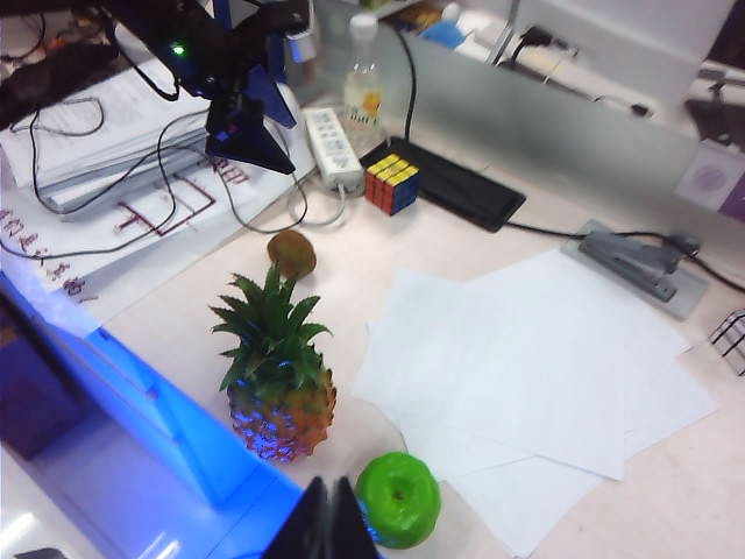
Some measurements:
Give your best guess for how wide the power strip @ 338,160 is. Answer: Somewhere near 6.1 cm.
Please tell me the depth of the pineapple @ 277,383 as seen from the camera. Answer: Roughly 45.7 cm from the viewpoint.
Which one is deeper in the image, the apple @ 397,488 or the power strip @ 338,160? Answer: The power strip, I'd say.
